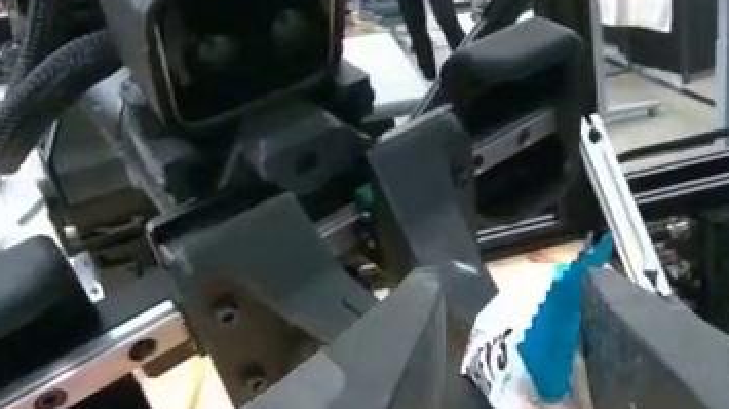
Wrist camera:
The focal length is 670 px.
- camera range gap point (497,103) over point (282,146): 35 millimetres
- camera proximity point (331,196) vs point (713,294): point (331,196)
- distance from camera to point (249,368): 158 millimetres
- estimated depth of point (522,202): 215 millimetres
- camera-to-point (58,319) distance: 148 millimetres
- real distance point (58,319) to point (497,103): 127 millimetres
